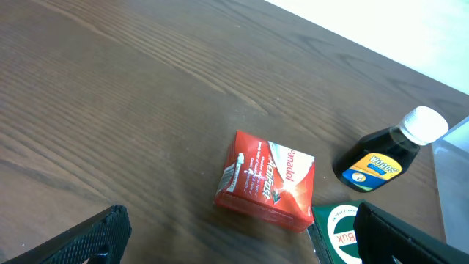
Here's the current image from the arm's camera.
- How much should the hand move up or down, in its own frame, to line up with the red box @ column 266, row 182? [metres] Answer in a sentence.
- The gripper's vertical error to the red box @ column 266, row 182, expressed in its own frame, is 0.060 m down.
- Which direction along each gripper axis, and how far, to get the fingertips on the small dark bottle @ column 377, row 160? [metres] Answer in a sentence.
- Measured from the fingertips in gripper coordinates, the small dark bottle @ column 377, row 160 lies 0.141 m to the right, 0.057 m down and 0.129 m forward.
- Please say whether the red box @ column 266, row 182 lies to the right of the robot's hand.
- yes
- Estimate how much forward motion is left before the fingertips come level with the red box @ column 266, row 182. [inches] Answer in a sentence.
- Ignoring sideways offset, the red box @ column 266, row 182 is ahead of the fingertips along the approach axis by 3.9 in.
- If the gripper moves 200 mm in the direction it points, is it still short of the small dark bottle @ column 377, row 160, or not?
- no
